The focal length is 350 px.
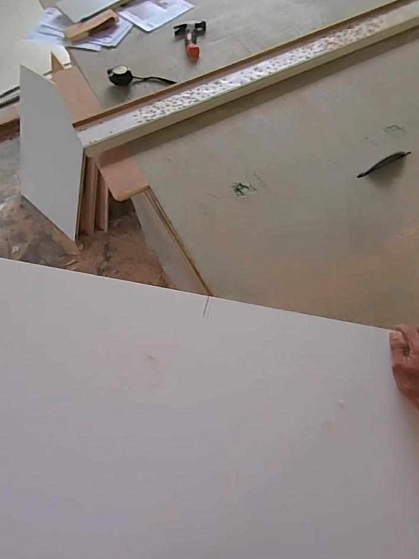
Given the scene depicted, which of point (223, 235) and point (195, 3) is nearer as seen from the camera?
point (223, 235)

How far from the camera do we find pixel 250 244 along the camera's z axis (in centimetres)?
78.3

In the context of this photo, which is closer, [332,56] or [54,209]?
[332,56]

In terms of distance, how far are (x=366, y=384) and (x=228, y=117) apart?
0.737m

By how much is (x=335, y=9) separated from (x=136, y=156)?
85.0cm

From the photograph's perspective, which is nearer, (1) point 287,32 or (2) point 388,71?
(2) point 388,71

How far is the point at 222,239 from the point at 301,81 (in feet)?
1.819

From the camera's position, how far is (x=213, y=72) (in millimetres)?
1005

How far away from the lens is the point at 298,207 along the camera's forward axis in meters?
0.806

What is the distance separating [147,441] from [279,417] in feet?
0.811

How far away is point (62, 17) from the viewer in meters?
1.163

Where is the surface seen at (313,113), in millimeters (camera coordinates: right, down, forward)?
(274, -437, 923)

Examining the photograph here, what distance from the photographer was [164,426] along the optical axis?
25.93 inches

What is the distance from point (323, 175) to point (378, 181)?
0.413ft

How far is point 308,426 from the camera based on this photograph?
2.099 feet

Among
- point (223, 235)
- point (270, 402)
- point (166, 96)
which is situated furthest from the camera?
point (166, 96)

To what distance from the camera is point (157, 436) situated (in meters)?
0.650

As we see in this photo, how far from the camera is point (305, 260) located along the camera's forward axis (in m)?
0.767

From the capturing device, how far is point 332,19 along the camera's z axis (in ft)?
3.653

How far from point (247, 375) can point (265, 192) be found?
16.43 inches

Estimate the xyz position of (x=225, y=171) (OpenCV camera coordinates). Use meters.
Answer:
(0.038, -0.265, 0.855)

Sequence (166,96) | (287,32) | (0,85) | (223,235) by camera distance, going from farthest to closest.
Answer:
(0,85) → (287,32) → (166,96) → (223,235)

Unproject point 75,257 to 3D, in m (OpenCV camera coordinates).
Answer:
(-0.643, -0.104, 1.676)
